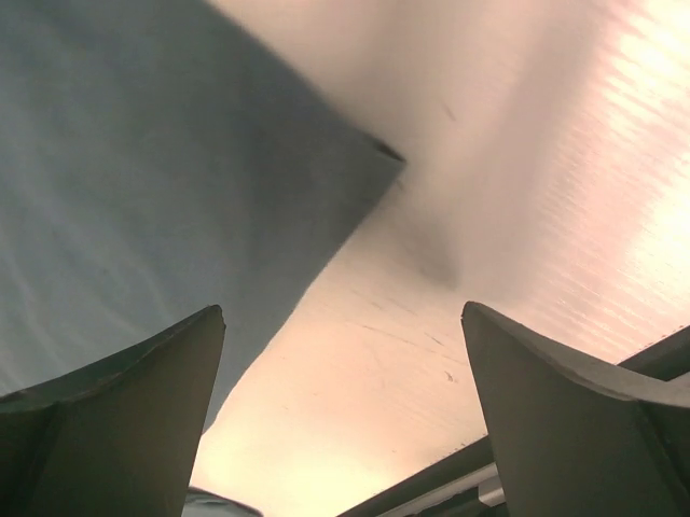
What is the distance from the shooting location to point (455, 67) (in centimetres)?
11.2

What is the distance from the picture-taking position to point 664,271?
0.431 feet

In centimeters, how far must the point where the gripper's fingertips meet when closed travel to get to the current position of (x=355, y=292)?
2.3

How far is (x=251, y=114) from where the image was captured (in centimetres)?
13.6

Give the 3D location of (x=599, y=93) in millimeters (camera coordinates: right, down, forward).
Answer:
(65, -44, 107)

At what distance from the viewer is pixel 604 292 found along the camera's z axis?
141 mm

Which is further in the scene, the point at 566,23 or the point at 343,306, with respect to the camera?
the point at 343,306

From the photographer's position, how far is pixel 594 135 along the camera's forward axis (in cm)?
11.3

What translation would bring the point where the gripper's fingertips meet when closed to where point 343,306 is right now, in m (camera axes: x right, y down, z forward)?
(0.000, 0.000, 0.029)

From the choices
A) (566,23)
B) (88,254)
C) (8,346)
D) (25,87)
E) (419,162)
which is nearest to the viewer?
(566,23)

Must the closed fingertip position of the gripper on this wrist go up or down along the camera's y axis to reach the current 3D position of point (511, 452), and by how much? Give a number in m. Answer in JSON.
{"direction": "down", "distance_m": 0.031}

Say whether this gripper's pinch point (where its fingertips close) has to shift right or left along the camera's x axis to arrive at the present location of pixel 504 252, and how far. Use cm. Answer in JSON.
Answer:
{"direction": "right", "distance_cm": 5.5}

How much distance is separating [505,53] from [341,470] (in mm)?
251

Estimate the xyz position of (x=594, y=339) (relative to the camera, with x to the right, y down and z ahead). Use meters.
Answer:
(0.092, 0.028, 0.155)

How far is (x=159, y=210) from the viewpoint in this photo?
17.2 centimetres

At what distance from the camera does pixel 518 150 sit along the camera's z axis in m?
0.121

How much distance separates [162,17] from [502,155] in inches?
4.31

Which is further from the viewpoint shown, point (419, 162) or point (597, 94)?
point (419, 162)

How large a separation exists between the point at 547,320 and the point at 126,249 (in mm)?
181

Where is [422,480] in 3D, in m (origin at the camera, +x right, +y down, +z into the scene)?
(0.045, 0.130, 0.251)

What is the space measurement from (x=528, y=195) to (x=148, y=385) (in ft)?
0.380

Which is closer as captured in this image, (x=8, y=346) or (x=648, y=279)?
(x=648, y=279)

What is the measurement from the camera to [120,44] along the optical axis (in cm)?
13.3

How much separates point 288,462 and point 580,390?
9.74 inches

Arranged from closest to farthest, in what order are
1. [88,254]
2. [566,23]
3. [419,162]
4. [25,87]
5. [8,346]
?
[566,23], [419,162], [25,87], [88,254], [8,346]

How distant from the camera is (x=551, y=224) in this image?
13.2 centimetres

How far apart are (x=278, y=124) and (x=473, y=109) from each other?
0.060m
